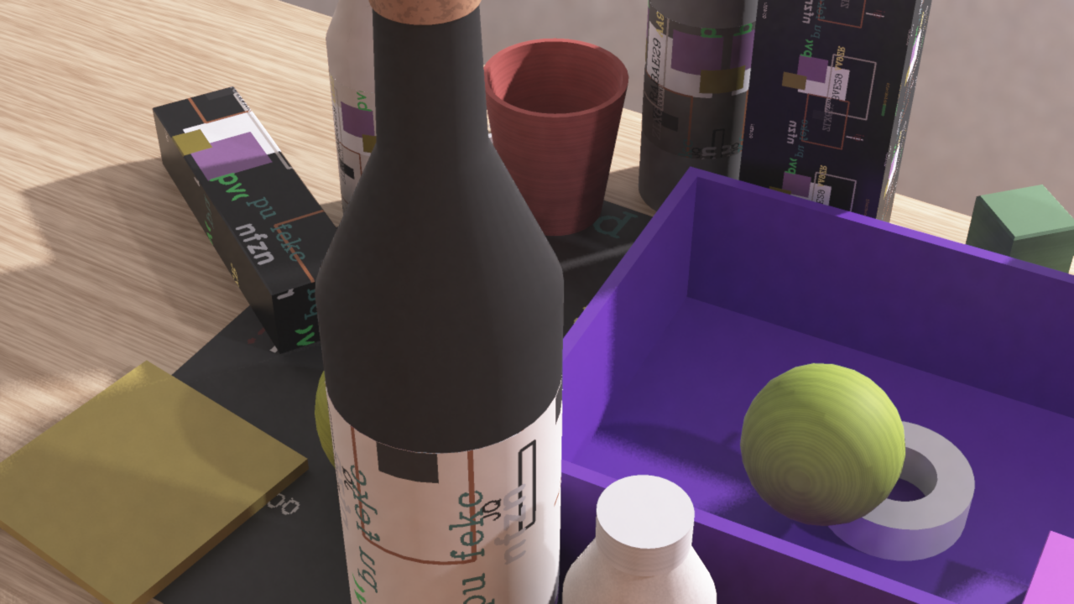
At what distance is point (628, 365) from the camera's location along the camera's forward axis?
689mm

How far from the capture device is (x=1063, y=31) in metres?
1.07

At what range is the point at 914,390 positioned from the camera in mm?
697

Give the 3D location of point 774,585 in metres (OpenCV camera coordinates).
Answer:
(0.084, 0.100, 0.542)

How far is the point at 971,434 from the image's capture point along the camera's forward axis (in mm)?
675

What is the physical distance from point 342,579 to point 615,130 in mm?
270

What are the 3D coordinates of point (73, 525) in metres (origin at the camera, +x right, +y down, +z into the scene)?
(-0.191, 0.092, 0.629)

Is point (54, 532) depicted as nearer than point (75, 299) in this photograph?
Yes

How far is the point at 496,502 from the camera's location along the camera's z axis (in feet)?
1.58

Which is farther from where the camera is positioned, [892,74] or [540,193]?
[540,193]

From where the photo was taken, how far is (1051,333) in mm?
662

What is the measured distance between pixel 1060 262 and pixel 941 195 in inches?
18.11

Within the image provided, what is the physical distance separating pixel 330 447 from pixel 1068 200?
726mm

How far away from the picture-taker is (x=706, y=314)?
0.74 metres

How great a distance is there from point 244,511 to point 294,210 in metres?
0.17

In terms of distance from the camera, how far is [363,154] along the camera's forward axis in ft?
2.44

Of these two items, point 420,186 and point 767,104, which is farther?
point 767,104
